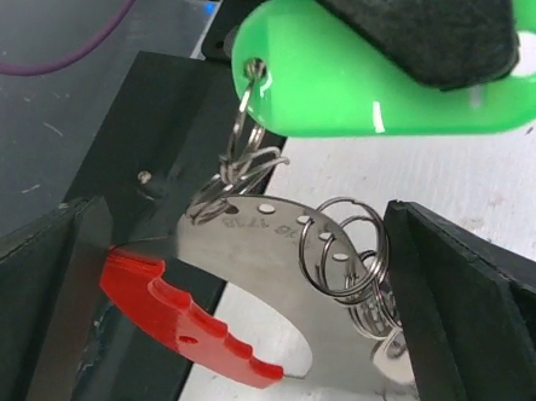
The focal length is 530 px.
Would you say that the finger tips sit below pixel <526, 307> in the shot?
no
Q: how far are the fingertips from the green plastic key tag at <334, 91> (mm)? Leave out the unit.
78
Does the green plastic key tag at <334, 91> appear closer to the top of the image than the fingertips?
yes
